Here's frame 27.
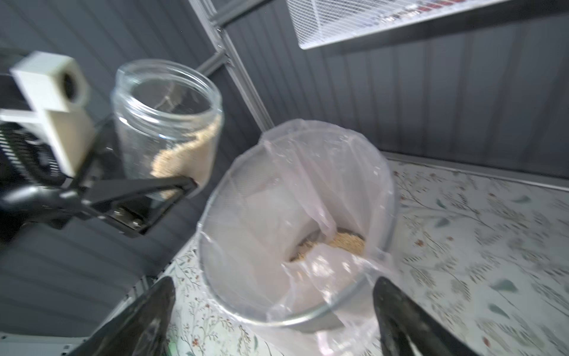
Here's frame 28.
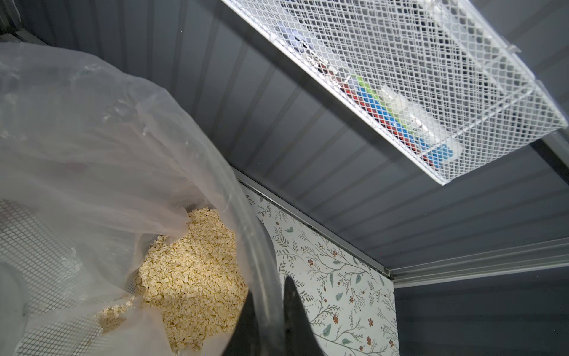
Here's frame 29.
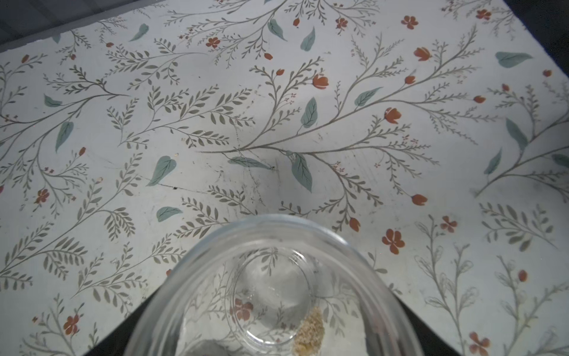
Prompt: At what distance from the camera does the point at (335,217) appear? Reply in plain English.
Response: Maybe 166 mm.

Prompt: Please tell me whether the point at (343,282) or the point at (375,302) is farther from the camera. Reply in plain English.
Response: That's the point at (343,282).

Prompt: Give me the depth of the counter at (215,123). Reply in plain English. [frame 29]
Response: Looks like 197 mm.

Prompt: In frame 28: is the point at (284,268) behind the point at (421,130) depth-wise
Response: Yes.

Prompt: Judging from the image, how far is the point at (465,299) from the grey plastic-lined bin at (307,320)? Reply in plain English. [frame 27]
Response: Best guess: 340 mm.

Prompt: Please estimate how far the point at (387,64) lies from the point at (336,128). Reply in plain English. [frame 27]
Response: Around 251 mm, point to point.

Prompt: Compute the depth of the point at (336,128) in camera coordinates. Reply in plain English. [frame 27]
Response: Around 293 mm.

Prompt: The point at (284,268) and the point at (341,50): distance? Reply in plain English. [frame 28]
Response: roughly 420 mm

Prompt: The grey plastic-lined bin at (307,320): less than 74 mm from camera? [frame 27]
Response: No.

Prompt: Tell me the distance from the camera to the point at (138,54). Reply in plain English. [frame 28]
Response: It's about 395 mm away.

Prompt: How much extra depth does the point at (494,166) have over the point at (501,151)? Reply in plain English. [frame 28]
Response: Just about 113 mm.

